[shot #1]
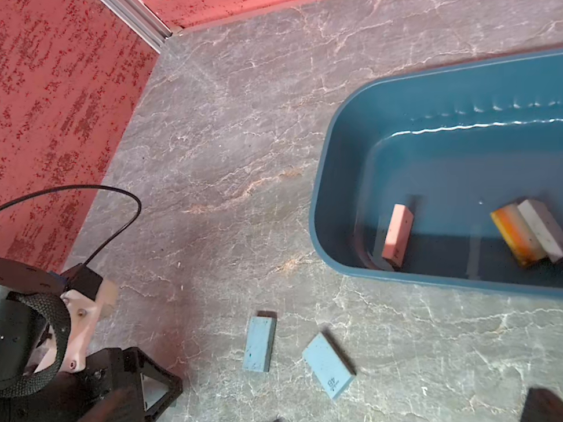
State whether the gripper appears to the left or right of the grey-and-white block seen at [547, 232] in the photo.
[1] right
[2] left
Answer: [2]
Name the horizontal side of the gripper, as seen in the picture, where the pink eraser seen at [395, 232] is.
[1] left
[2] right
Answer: [2]
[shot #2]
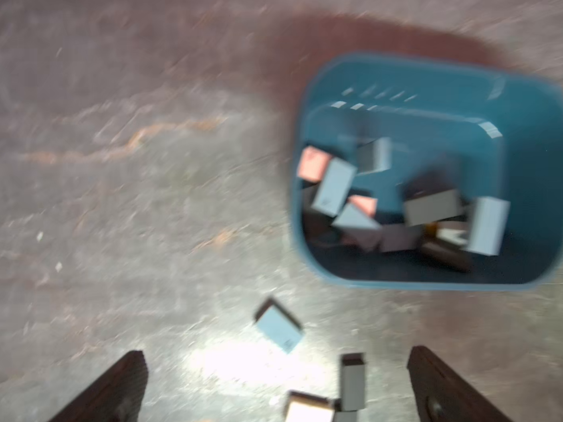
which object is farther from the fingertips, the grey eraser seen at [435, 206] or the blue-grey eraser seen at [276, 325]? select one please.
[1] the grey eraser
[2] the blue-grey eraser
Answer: [1]
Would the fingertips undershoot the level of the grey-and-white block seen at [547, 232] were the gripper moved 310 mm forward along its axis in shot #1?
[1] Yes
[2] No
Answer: [2]
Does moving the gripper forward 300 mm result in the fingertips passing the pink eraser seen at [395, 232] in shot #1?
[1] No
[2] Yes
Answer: [2]
